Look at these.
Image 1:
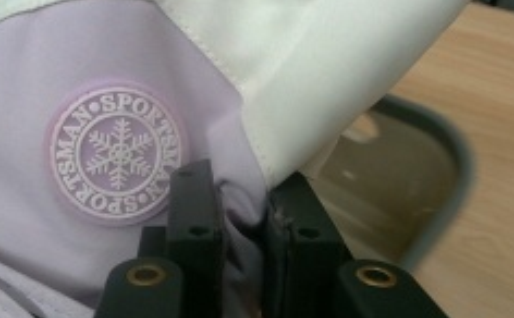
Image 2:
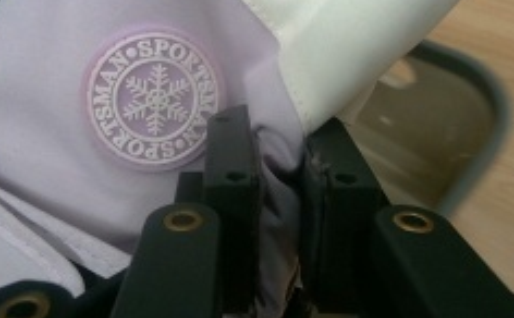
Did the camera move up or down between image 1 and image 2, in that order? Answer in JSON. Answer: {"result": "down"}
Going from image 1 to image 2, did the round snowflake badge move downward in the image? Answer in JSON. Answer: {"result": "no"}
